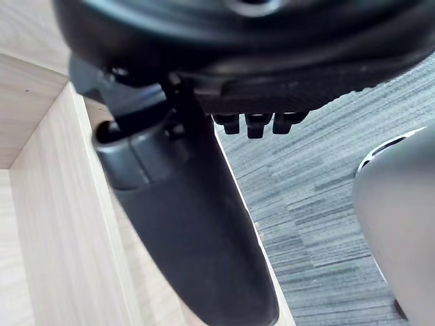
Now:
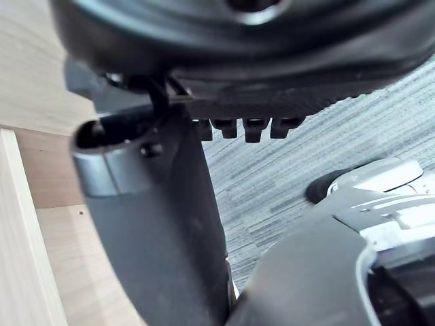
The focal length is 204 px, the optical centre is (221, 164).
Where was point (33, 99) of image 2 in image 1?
hidden
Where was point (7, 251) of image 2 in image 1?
[74, 196]
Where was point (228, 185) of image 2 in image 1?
[269, 160]
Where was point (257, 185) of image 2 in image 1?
[301, 162]
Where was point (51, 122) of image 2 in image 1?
hidden
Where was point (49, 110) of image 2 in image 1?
hidden
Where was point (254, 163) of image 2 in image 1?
[300, 138]
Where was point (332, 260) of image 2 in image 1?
out of view
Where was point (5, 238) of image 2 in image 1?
[73, 184]
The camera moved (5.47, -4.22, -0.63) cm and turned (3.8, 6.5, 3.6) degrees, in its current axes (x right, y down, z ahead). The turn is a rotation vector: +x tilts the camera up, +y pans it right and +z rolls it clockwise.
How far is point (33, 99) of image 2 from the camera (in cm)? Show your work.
In image 1: hidden, so can't triangulate
Estimated depth ≈ 30.4 cm
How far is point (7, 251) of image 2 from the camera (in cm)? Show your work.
In image 1: (74, 196)
Lens distortion: too large to triangulate
Estimated depth ≈ 28.5 cm
